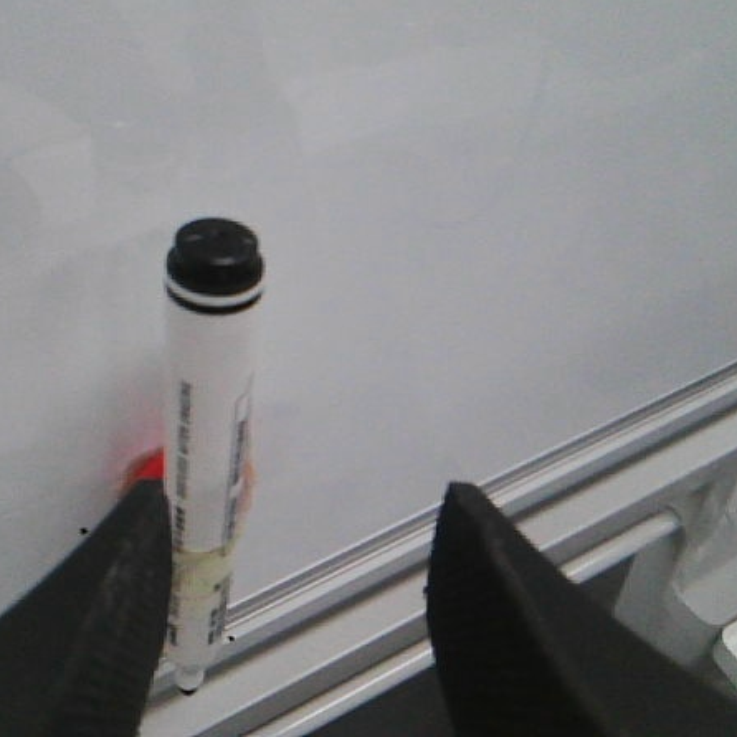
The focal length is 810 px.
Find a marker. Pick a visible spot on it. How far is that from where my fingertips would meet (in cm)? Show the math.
Where the fingertips would meet: pixel (300, 538), depth ≈ 11.6 cm
Marker: pixel (215, 266), depth ≈ 12.0 cm
Forward = object depth − fingertip depth = 12.0 − 11.6 = 0.4 cm
Right of the fingertips ≈ -1.3 cm
Down from the fingertips ≈ -3.9 cm
Distance = √(forward² + right² + down²) = √(0.4² + (-1.3)² + (-3.9)²) = 4.1 cm
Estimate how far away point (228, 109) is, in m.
0.138
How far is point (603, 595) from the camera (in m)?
0.416
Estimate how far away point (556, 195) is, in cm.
19.0
